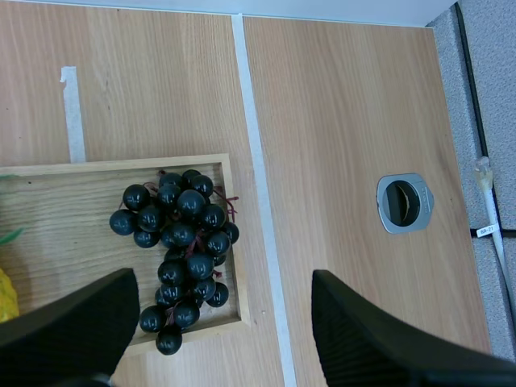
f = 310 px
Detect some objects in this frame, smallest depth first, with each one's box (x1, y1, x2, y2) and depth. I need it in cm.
yellow pineapple toy: [0, 228, 23, 323]; 21.3 cm
black grape bunch: [110, 169, 239, 355]; 23.7 cm
wooden tray: [0, 154, 250, 355]; 25.8 cm
white cable: [474, 156, 516, 332]; 32.9 cm

